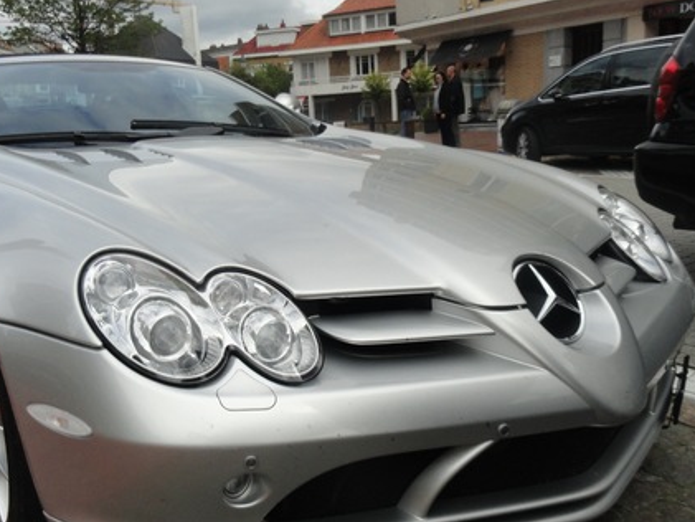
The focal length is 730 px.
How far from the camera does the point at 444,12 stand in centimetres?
2174

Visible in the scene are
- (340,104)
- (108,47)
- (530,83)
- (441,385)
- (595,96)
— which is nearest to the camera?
(441,385)

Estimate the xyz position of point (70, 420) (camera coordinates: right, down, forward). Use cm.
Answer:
(-51, 29, 133)

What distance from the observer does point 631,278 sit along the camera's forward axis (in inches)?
77.6

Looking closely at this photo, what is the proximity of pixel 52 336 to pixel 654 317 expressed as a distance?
1.39 metres

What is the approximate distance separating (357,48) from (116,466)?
58.1 meters

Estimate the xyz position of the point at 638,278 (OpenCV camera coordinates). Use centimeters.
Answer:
(78, 5, 201)

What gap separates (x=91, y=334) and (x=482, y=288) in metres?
0.79

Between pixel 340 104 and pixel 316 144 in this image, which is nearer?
pixel 316 144

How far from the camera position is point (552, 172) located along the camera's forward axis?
8.55 ft

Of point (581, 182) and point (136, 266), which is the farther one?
point (581, 182)

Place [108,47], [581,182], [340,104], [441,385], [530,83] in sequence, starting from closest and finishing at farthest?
[441,385] → [581,182] → [530,83] → [108,47] → [340,104]

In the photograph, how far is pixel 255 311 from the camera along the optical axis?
1.41m

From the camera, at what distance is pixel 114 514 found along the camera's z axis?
52.6 inches

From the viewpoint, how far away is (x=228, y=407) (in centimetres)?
128

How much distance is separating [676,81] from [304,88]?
5831 cm

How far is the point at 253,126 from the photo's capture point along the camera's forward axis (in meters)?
2.92

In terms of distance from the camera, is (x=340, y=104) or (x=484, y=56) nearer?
(x=484, y=56)

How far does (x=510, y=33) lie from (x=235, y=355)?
2123 centimetres

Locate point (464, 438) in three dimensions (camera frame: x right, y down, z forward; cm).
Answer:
(22, 33, 139)

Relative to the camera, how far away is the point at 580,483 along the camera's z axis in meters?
1.59

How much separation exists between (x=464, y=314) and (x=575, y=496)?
0.45 m

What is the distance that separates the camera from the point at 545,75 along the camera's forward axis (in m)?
20.0
